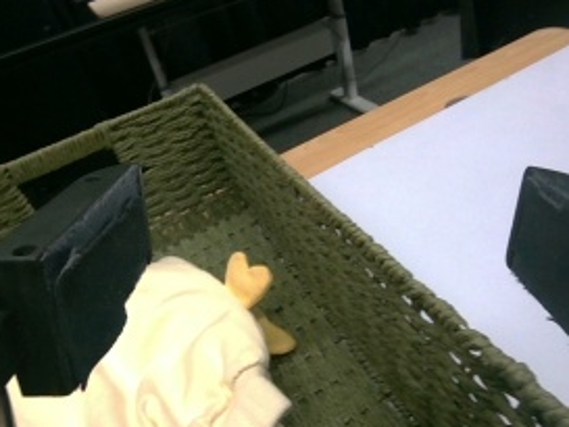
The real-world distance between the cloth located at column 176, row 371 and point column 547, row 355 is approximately 215 millimeters.
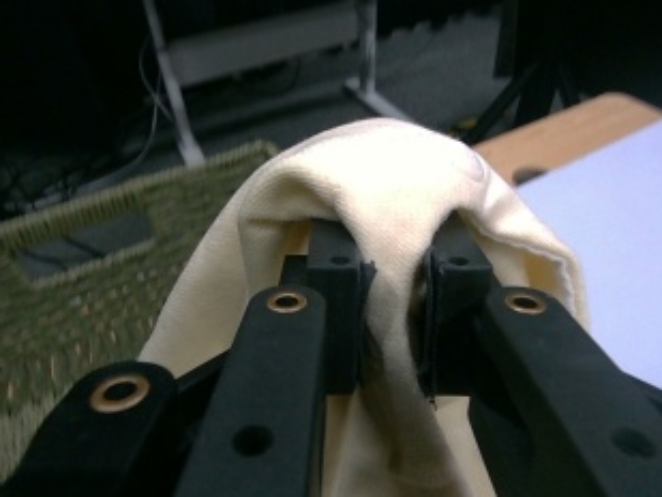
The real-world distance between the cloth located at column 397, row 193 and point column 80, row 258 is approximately 1515 millimeters.
